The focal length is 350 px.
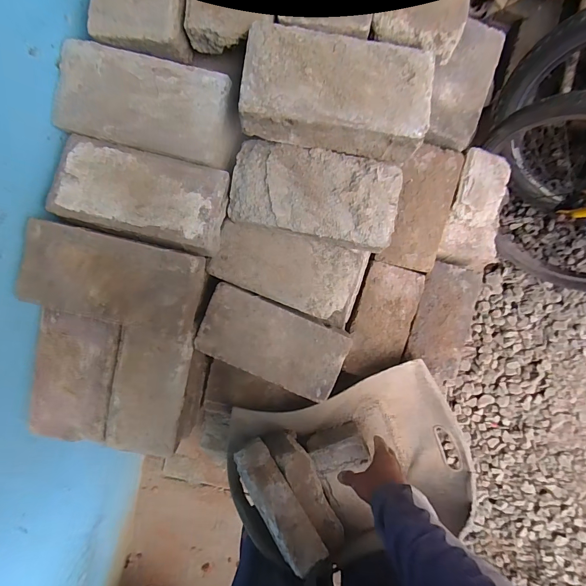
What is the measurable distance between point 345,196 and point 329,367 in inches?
9.33

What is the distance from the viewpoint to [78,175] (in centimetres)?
43.5

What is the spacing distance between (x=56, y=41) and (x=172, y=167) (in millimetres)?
196

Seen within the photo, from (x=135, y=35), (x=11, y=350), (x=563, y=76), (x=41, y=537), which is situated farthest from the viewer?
(x=563, y=76)

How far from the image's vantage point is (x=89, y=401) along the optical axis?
1.689 ft

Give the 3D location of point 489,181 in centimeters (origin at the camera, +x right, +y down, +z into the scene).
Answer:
(34.2, -19.5, 61.4)

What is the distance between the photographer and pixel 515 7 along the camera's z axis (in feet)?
3.13

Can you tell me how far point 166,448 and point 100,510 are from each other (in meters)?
0.55

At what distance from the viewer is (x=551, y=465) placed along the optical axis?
1.02 m

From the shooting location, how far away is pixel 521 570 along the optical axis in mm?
1095

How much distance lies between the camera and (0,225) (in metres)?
0.40

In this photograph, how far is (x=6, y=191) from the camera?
1.310ft

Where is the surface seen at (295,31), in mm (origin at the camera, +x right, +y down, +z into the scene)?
(3, -283, 381)

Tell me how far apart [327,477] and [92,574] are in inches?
28.97

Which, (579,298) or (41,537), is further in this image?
(579,298)

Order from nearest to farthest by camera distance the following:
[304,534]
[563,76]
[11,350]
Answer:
[11,350] < [304,534] < [563,76]

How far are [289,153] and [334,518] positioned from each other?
610 mm

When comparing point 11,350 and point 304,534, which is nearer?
point 11,350

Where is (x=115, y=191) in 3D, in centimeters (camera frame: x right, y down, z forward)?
(-21.8, -12.5, 43.3)

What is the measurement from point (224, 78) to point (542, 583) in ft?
5.17

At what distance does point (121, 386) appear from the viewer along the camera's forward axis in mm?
516

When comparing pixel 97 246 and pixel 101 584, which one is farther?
pixel 101 584

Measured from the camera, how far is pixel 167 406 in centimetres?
51.5
